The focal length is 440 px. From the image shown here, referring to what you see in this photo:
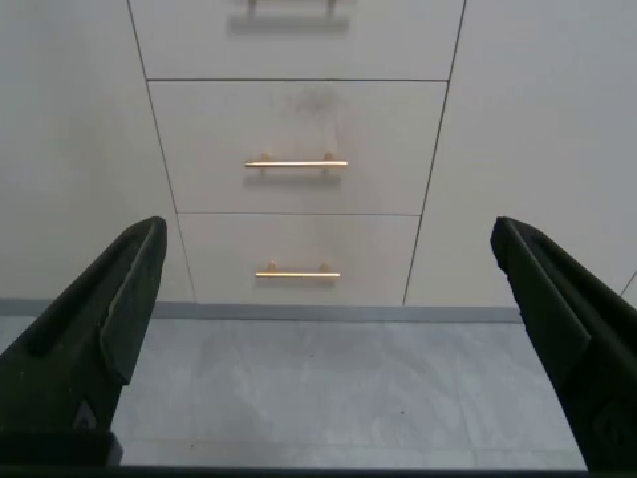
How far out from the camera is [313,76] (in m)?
0.585

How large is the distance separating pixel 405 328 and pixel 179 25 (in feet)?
2.340

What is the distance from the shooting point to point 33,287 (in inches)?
34.22

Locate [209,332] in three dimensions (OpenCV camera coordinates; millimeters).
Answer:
(-239, 202, 923)

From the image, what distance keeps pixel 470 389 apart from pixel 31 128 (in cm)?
89.2

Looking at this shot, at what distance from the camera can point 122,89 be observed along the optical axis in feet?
1.896

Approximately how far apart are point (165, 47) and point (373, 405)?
0.702m

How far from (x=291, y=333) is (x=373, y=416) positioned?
0.235 metres

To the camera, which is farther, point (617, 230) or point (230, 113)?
point (617, 230)

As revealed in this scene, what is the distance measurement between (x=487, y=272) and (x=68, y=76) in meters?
0.786

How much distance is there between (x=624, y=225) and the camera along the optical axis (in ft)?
2.595

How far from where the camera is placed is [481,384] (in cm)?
86.7

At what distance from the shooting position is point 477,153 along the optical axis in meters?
0.678

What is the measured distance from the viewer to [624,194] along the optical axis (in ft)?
2.434

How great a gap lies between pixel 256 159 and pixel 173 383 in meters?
0.483

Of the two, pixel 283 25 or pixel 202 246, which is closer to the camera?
pixel 283 25

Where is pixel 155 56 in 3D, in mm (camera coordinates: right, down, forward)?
(-213, -239, 552)

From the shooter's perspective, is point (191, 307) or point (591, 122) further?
point (191, 307)

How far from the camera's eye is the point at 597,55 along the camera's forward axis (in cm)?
58.4

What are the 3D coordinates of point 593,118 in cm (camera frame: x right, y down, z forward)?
(40.3, -17.7, 64.7)

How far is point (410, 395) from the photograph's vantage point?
2.778 ft
